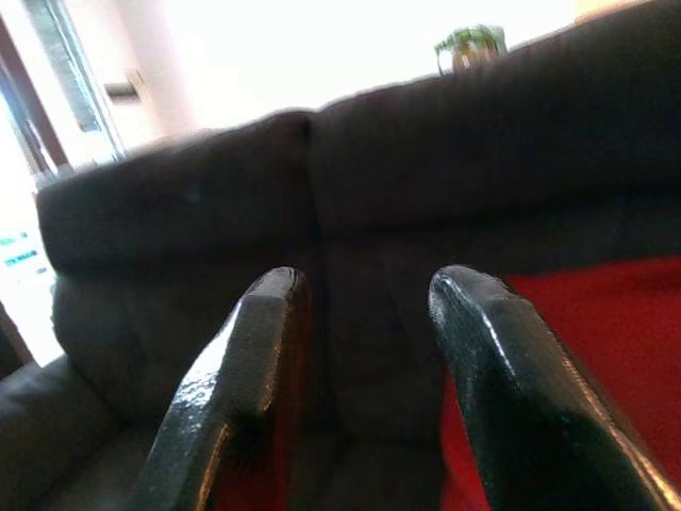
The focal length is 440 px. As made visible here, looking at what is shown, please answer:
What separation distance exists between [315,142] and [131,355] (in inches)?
20.69

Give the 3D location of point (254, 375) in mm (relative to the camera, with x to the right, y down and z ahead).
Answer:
(-13, 17, 60)

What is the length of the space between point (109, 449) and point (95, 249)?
1.219 ft

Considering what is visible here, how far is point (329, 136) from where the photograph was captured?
2.007 feet

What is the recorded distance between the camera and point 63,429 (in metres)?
0.773

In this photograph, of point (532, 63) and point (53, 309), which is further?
point (53, 309)

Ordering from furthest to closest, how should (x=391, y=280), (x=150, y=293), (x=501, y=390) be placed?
(x=150, y=293) → (x=391, y=280) → (x=501, y=390)

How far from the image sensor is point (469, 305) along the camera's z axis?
7.6 centimetres

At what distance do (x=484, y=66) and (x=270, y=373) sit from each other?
1.831ft

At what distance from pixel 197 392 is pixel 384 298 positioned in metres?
0.548

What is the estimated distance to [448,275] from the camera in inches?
3.60

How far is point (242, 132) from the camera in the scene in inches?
27.28

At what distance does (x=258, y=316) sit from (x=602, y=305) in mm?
467

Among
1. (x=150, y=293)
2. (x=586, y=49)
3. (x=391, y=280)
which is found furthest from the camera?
(x=150, y=293)

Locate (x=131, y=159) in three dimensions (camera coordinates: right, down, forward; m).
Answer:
(-0.401, -0.177, 0.800)

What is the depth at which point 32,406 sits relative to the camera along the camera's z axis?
77.4 cm

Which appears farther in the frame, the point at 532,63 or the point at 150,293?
the point at 150,293

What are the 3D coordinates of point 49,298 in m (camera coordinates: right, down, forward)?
(-0.609, 0.091, 0.878)

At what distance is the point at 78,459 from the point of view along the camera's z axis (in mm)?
773

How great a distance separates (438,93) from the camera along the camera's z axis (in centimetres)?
54.2

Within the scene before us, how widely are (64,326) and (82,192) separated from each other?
0.861 ft

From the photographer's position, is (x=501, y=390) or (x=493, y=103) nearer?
(x=501, y=390)

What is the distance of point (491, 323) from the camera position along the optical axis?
0.225ft
